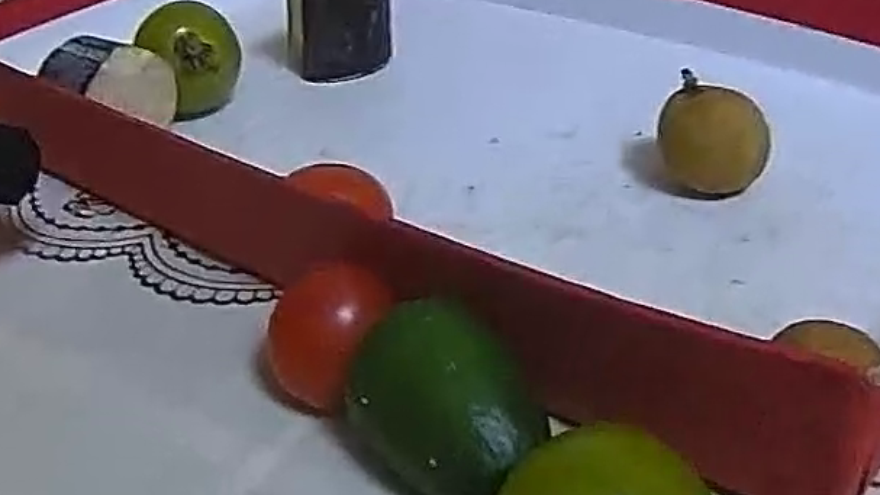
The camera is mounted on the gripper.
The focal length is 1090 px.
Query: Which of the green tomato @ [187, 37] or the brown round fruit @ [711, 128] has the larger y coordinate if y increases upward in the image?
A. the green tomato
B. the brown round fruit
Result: A
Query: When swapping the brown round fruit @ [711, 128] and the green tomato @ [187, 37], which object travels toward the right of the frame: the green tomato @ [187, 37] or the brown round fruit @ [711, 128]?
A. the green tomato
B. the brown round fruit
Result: A
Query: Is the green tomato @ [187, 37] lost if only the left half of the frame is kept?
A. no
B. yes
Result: A
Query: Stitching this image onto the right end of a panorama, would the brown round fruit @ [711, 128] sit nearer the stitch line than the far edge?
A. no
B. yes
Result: A
